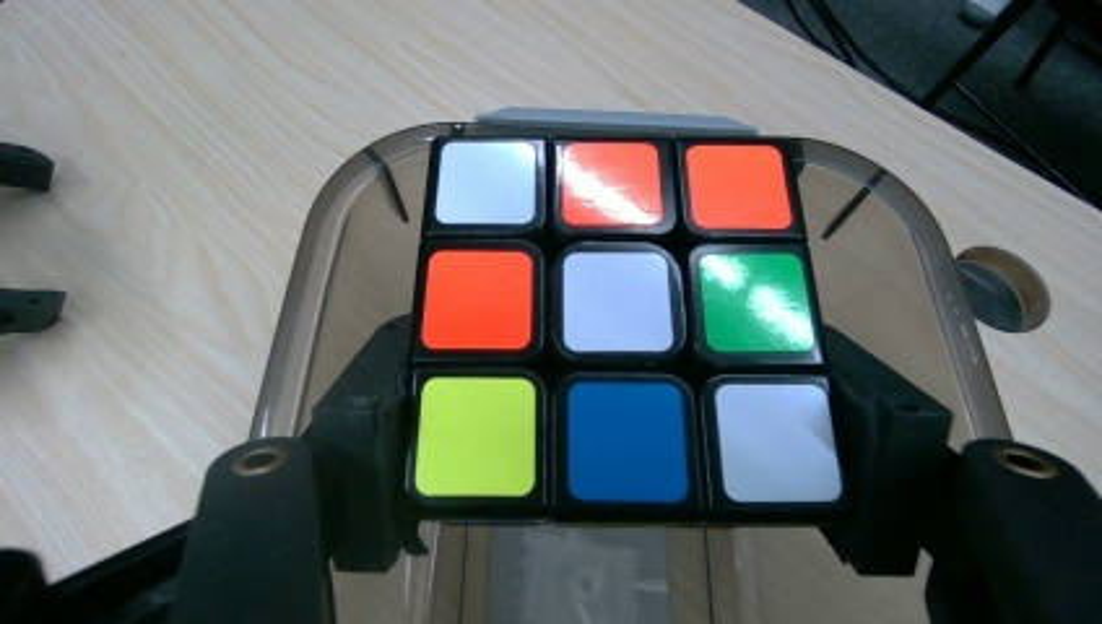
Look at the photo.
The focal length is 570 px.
Edge to edge, the scrambled puzzle cube spans 2.3 inches.
Comparing the scrambled puzzle cube with the round grommet, the object at greater depth is the round grommet.
